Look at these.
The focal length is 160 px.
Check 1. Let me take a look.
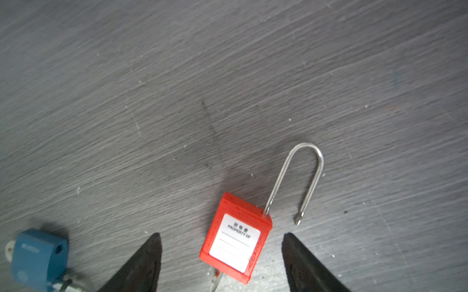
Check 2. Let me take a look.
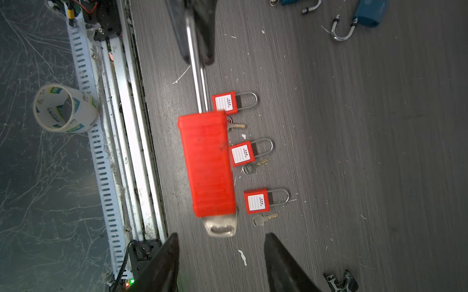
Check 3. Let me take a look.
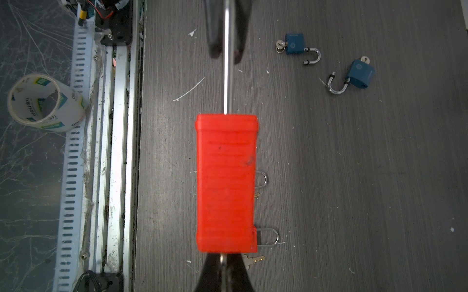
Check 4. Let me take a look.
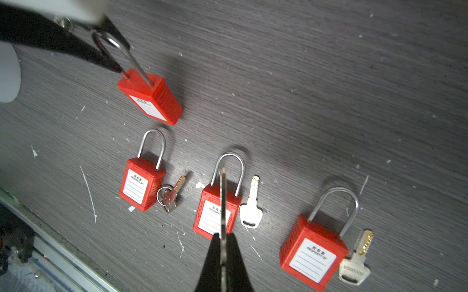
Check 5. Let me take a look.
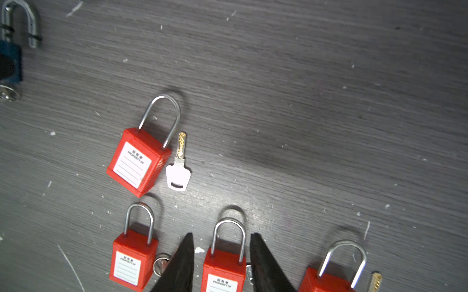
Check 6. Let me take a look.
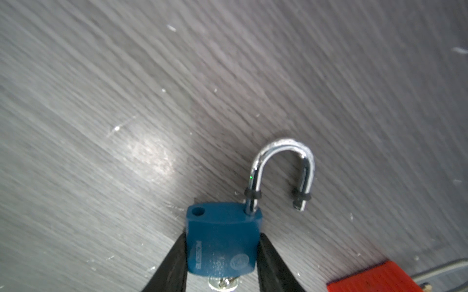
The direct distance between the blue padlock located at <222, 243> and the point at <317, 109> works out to 73 mm.
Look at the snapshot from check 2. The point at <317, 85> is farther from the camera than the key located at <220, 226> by 233 mm.
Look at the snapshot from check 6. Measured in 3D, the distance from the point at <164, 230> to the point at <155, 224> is 6 mm.
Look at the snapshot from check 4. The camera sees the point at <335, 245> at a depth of 133 mm.
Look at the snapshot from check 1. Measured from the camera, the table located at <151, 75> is 145 mm away.
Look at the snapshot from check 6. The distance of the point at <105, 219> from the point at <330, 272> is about 143 mm.
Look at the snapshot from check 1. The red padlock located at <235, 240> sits 113 mm from the camera.
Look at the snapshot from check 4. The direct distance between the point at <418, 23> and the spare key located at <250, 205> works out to 187 mm.
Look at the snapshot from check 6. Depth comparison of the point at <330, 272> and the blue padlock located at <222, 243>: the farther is the point at <330, 272>.
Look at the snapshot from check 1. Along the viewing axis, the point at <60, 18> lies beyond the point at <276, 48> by 28 mm.
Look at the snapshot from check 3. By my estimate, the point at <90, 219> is 299 mm from the camera.
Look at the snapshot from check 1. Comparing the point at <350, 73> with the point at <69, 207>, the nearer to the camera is the point at <350, 73>.
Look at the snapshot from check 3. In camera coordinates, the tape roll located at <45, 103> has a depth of 319 mm.
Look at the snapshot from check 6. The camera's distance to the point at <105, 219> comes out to 90 mm.
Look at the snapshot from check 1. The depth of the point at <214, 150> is 137 mm.
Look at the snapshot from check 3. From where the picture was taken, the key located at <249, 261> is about 298 mm away.
